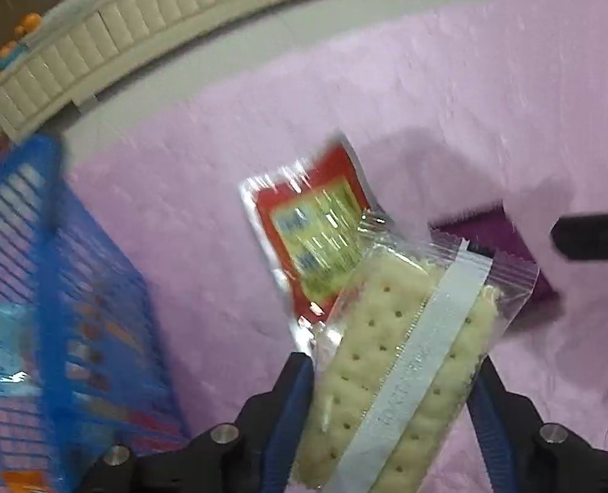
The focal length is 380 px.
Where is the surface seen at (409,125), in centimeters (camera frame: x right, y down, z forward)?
(7.7, -9.3, 27.0)

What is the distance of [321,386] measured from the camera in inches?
4.28

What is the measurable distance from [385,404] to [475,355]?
0.030 m

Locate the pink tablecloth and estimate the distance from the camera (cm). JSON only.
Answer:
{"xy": [597, 106], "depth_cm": 24.8}

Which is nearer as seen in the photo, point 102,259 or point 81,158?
point 102,259

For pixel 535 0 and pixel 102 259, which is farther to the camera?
pixel 535 0

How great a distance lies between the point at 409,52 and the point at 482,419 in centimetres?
33.2

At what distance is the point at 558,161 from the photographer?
0.227 meters

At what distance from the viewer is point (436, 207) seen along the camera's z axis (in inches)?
9.04

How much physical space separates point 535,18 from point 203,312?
18.14 inches

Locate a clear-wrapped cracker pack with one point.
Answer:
(412, 384)

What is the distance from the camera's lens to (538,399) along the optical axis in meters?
0.159

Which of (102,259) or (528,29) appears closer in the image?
(102,259)

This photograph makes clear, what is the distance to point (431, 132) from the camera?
262 mm

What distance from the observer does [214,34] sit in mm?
1256

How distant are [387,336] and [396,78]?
265 mm

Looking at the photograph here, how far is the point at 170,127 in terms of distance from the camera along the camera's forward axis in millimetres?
332

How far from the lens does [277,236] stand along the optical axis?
0.232 meters

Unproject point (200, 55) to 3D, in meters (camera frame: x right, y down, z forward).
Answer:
(-0.398, -0.668, 1.199)
